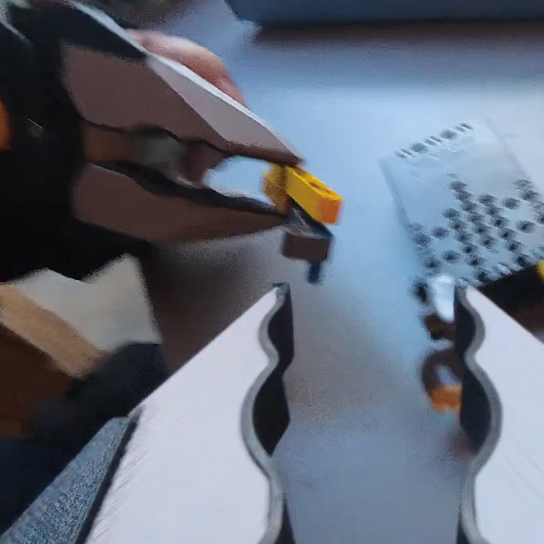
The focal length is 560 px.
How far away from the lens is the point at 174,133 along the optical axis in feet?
0.73

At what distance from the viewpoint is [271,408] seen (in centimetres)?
10.1

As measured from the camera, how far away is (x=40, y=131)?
0.26 metres

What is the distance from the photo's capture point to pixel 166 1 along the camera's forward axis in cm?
75.4

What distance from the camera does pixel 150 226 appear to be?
0.789 ft

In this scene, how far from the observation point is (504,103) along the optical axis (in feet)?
1.04

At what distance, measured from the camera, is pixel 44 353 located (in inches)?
40.61
